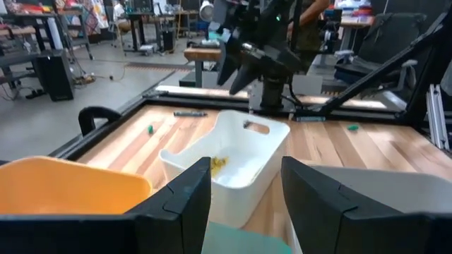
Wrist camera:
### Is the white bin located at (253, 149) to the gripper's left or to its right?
Right

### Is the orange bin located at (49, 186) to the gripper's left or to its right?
Left

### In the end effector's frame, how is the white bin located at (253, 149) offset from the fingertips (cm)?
Right by 3.7 cm, then down by 12.8 cm, then forward by 29.7 cm

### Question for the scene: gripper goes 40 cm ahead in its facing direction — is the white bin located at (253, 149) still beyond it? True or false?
False

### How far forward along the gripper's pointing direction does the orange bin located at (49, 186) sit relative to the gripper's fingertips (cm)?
~16.6 cm

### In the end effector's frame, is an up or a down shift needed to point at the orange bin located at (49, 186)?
Down

